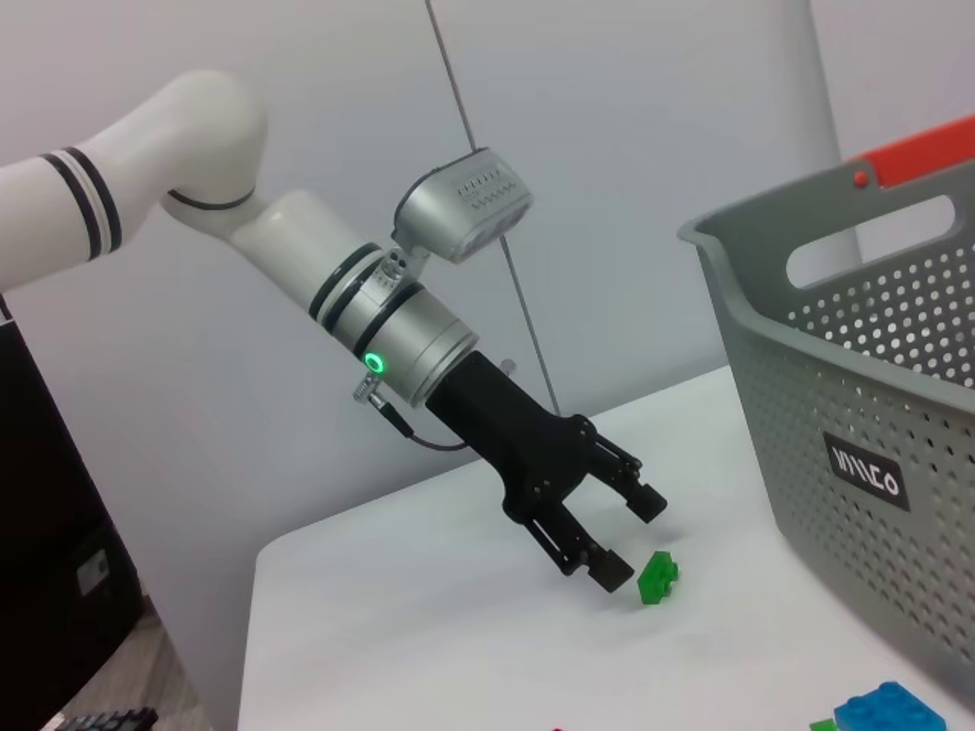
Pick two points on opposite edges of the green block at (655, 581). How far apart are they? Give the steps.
Actual size ≈ 3.0 cm
Edges: (643, 602), (671, 558)
Size in pixels = √((671 - 643)² + (602 - 558)²) = 52 px
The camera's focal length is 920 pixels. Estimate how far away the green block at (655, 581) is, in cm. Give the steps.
Depth = focal length · actual size / size in pixels = 920 · 3.0 / 52 = 53.1 cm
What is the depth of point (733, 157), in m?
0.832
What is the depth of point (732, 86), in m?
0.814
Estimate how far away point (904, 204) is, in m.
0.555
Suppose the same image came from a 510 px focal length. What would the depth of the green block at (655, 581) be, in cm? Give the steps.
Depth = focal length · actual size / size in pixels = 510 · 3.0 / 52 = 29.4 cm
